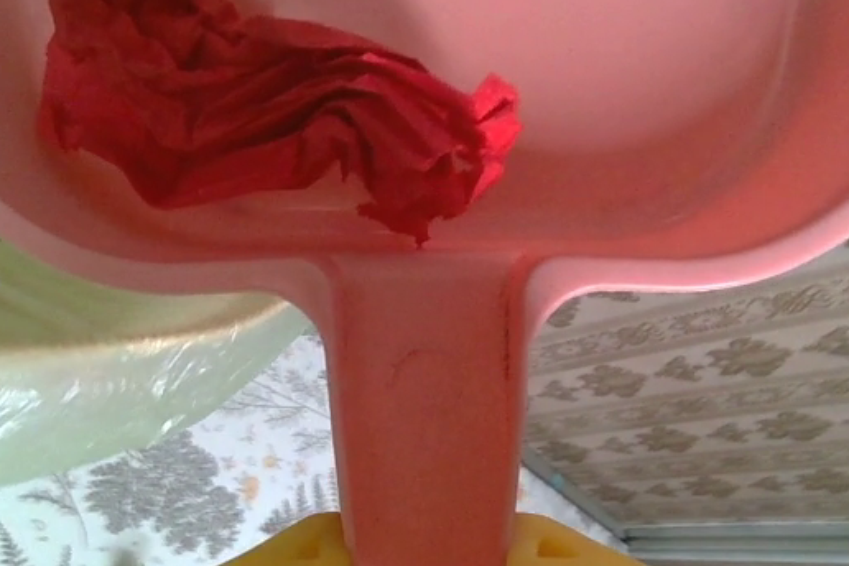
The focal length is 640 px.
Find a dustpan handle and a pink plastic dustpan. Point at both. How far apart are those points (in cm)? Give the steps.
Dustpan handle: pixel (426, 341), depth ≈ 7.6 cm
Pink plastic dustpan: pixel (726, 78), depth ≈ 10.4 cm
Offset across the image ≈ 6.5 cm
Depth offset = 10.4 − 7.6 = 2.8 cm
Distance = √(offset across the image² + depth offset²) = √(6.5² + 2.8²) = 7.1 cm
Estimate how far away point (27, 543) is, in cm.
38.1
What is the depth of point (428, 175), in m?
0.089
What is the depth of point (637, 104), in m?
0.107
